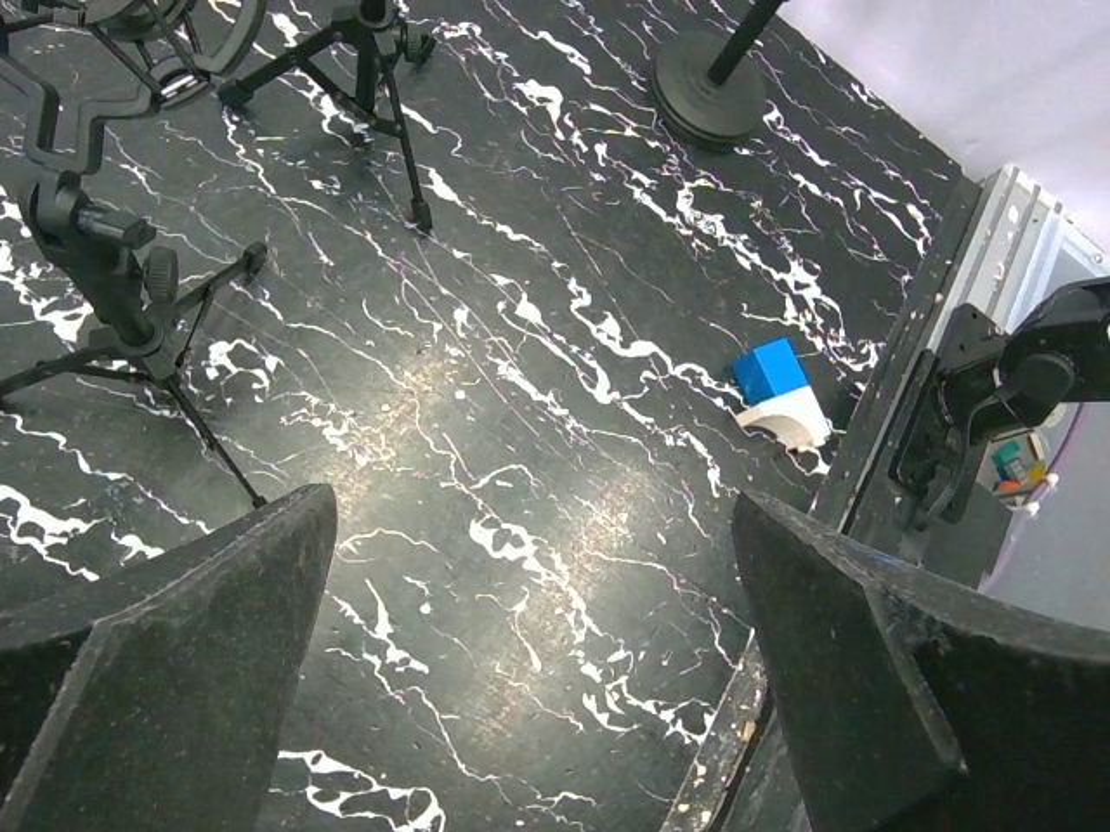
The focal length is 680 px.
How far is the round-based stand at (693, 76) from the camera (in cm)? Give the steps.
Real span ≈ 10.6 cm
Edge pixels: (662, 45), (750, 133)
Span in pixels = √((750 − 662)² + (133 − 45)²) = 124 px
Depth = focal length × real span / span in pixels = 680 × 10.6 / 124 = 58.1 cm
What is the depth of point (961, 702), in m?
0.070
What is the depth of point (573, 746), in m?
0.409
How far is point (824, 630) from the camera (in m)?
0.104
